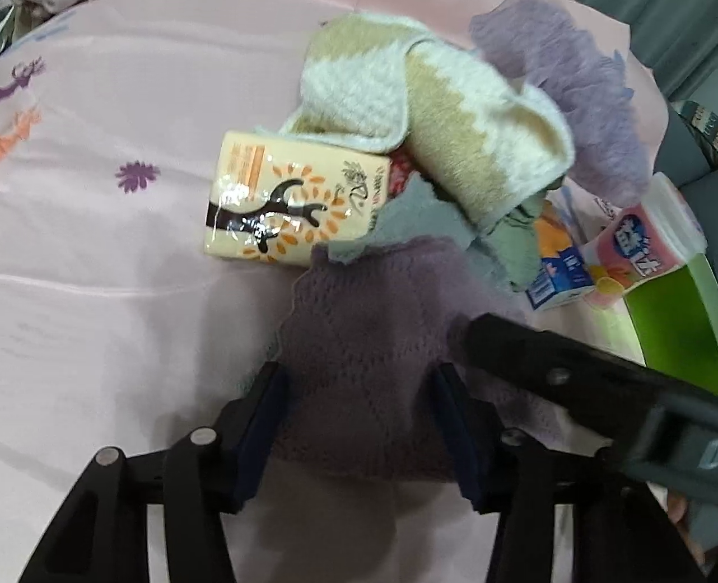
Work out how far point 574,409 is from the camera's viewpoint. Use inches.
2.6in
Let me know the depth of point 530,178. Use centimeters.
10.1cm
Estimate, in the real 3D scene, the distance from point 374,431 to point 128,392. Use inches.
3.2in
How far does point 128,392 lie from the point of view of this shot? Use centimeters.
9.0cm
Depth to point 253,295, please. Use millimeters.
122mm
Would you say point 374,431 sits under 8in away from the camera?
yes
